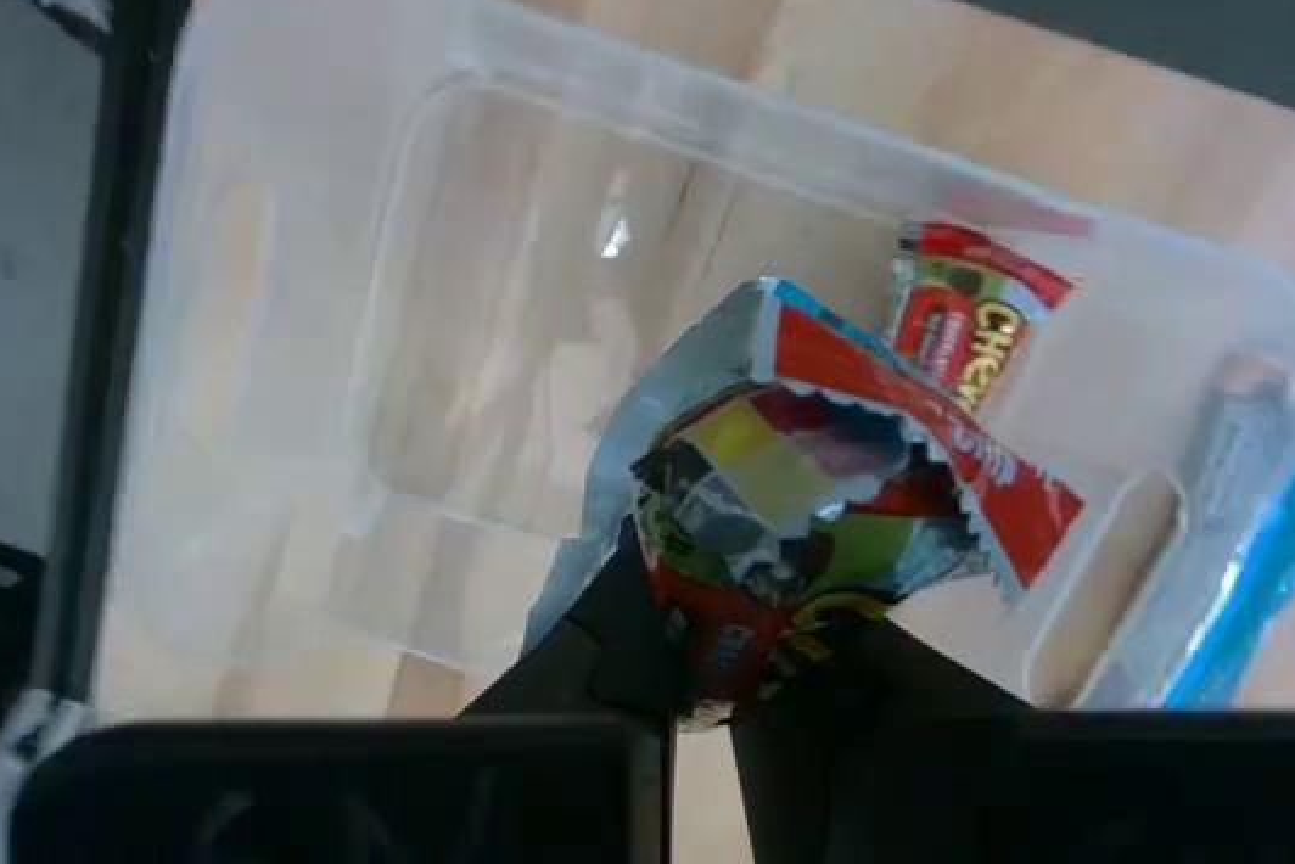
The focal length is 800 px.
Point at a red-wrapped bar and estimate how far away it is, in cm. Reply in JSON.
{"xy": [979, 290], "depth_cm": 18.0}
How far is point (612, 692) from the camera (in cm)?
6.1
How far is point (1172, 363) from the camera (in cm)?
20.6
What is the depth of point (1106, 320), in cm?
20.4
